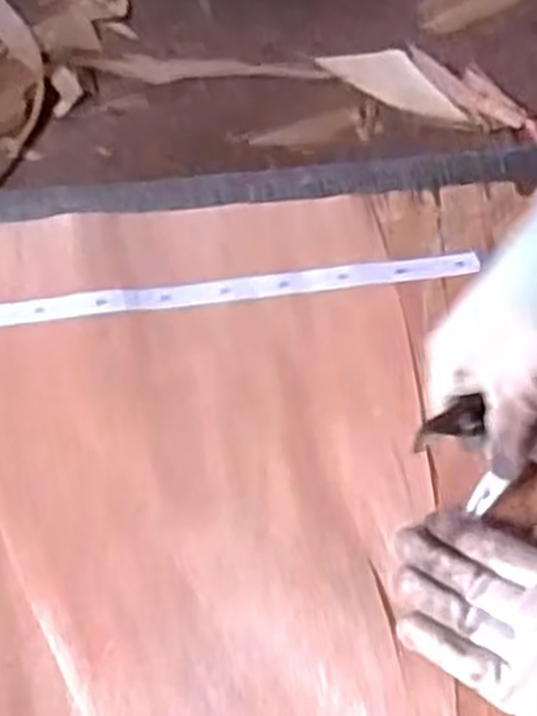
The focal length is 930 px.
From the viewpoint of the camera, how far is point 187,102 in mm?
1691

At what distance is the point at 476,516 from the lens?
1.535ft

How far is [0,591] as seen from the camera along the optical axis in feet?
1.565

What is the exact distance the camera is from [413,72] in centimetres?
168.7

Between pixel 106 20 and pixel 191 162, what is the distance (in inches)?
11.93

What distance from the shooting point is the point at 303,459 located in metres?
0.495

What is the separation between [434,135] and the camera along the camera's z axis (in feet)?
5.367

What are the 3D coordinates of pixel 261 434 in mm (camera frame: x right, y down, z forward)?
(-3, 42, 504)

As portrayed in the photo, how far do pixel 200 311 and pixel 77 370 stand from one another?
7.4cm

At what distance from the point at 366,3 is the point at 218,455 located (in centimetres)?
140.1

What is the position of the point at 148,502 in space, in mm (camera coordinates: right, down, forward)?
(-61, 76, 489)

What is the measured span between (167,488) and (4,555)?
0.287 feet

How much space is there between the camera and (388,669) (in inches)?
17.22

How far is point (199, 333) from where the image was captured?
0.535 metres

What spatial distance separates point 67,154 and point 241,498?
126.1 centimetres

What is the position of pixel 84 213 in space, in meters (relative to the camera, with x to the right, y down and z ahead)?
(-0.101, -0.077, 0.572)

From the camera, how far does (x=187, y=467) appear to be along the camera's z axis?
49.9 cm

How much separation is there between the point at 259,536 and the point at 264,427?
6.2cm
